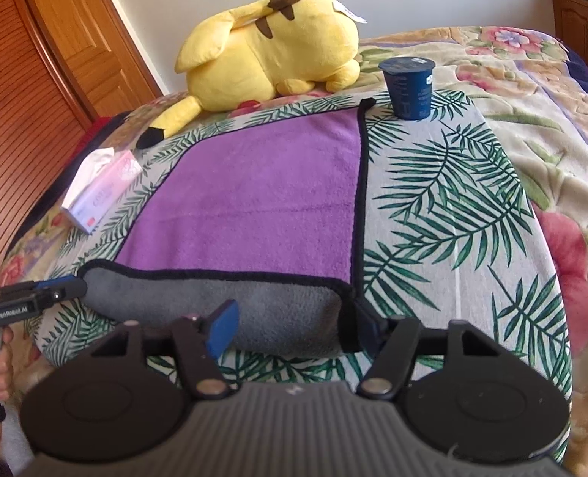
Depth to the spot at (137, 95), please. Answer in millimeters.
1420
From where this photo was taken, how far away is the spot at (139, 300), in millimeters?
214
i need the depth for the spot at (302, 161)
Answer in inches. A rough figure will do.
11
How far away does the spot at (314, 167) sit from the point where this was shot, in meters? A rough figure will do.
0.27
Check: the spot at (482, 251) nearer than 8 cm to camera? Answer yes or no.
No
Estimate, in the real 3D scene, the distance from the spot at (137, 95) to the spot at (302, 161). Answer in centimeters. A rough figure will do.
174
